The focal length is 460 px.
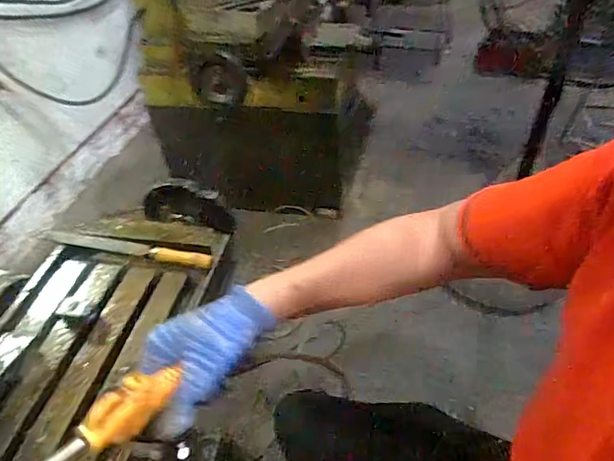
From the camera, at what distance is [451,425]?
669 millimetres

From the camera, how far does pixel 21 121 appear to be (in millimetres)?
1760

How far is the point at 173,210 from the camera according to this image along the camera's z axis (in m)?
0.74

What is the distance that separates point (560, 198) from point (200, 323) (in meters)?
0.29

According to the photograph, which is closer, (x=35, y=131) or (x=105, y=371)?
(x=105, y=371)

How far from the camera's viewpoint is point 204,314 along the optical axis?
37.4 cm

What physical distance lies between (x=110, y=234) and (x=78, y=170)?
1.71 metres

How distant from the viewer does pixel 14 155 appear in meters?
1.79

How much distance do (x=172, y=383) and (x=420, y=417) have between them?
0.47m

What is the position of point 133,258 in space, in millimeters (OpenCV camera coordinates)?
(-235, 37, 625)

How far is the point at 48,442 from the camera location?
44.2cm

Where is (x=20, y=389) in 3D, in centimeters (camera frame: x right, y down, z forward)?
(-30.4, 16.8, 48.8)

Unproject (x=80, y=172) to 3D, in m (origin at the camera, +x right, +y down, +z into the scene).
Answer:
(-1.060, -0.272, 2.158)

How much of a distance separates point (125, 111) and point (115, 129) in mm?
115

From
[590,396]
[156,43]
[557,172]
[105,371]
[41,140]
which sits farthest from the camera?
[41,140]

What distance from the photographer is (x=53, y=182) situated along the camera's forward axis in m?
2.03

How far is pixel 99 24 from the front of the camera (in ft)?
7.02

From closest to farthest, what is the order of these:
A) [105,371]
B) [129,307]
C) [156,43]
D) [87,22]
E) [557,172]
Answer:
[557,172] → [105,371] → [129,307] → [156,43] → [87,22]

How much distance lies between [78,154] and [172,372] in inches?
82.21

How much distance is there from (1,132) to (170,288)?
1552 millimetres

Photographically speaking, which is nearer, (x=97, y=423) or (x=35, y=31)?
(x=97, y=423)

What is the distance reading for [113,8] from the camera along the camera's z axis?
2110 millimetres

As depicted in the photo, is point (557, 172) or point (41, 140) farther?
point (41, 140)
